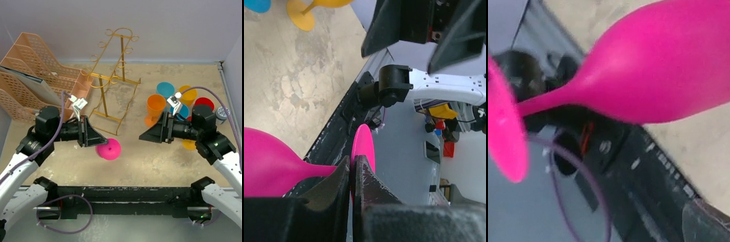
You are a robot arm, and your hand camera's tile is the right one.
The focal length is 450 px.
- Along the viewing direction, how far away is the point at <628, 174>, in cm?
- 52.3 cm.
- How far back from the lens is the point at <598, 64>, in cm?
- 26.8 cm.
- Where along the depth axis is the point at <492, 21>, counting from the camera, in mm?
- 801 mm.
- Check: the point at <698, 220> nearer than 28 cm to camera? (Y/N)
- Y.
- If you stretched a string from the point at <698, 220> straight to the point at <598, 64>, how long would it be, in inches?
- 6.0 in.
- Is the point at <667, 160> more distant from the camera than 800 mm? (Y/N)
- N.
